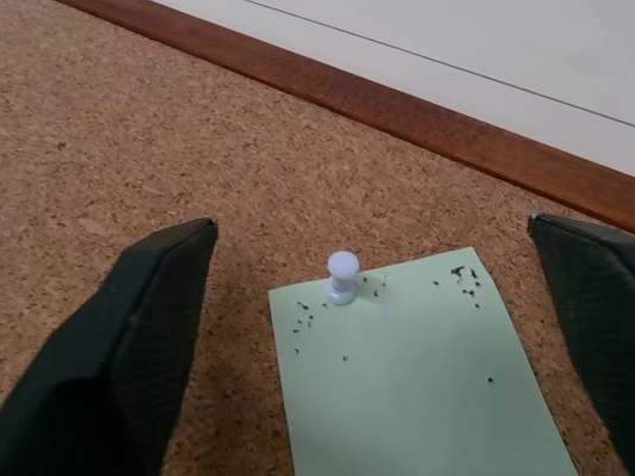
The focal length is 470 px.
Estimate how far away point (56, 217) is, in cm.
12.4
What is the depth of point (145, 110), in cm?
15.2
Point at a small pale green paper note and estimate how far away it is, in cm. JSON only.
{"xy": [415, 382], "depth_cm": 9.8}
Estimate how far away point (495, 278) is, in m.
0.11
